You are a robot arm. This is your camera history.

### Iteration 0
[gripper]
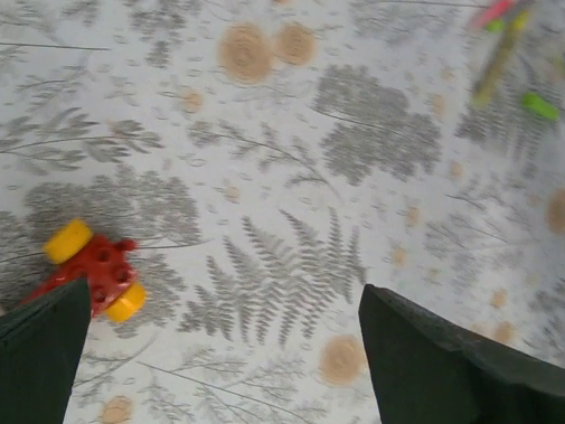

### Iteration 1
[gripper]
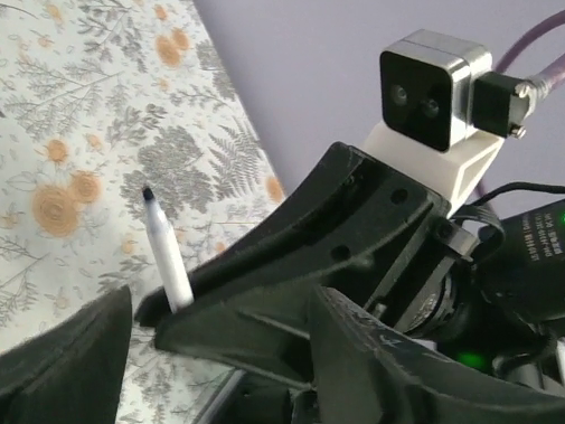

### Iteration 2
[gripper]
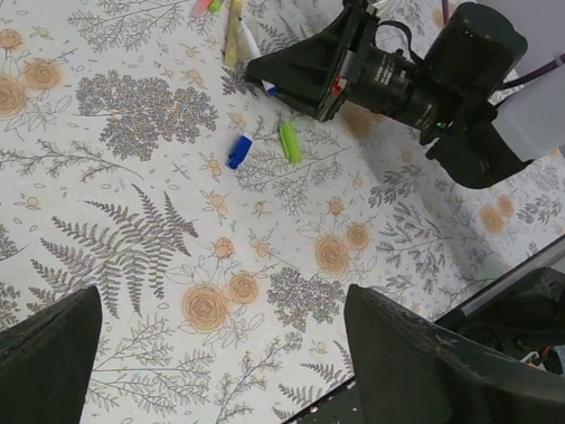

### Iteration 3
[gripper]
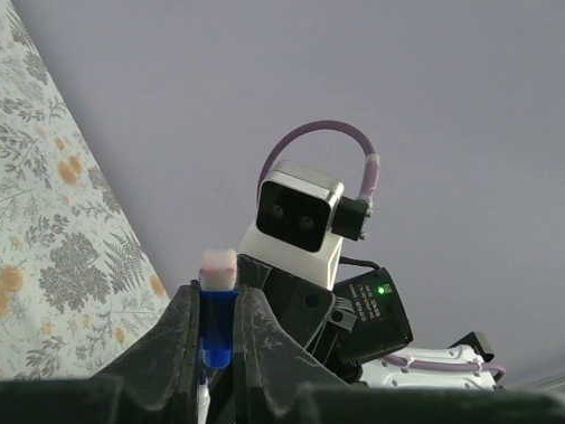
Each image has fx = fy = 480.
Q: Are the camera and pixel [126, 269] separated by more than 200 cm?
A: No.
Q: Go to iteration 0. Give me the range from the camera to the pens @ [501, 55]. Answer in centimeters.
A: 45.3
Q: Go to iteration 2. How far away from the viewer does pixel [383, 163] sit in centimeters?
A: 56.4
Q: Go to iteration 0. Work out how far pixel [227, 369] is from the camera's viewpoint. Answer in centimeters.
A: 32.8
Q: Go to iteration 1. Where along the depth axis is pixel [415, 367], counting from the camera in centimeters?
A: 8.4
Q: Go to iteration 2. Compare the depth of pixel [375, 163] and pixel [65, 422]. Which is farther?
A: pixel [375, 163]
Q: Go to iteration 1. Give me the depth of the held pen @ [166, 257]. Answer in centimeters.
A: 16.5
